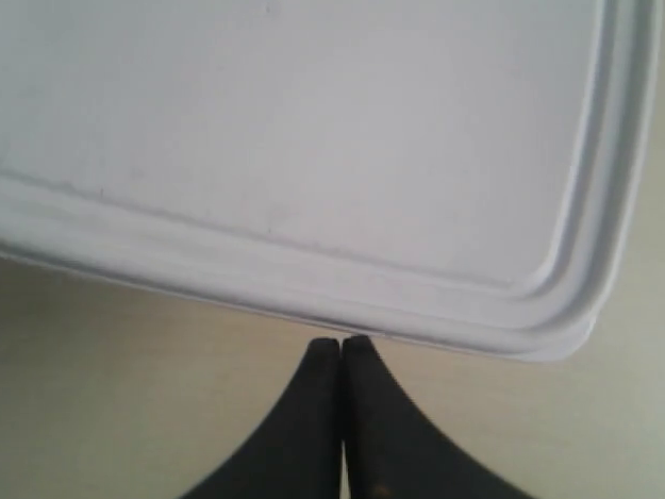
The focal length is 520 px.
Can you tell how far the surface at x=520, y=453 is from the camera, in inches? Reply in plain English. The surface at x=520, y=453 appears at a camera distance of 7 inches.
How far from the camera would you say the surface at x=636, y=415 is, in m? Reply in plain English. The z-distance from the camera to the surface at x=636, y=415 is 0.19 metres.
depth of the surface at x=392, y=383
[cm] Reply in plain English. From the lens, the surface at x=392, y=383 is about 9 centimetres away.
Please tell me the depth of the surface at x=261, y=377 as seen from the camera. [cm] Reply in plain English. The distance between the lens and the surface at x=261, y=377 is 17 centimetres.
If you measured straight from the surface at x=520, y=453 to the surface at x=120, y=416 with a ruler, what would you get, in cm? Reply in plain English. From the surface at x=520, y=453 to the surface at x=120, y=416 it is 13 centimetres.
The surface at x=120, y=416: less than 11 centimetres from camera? no
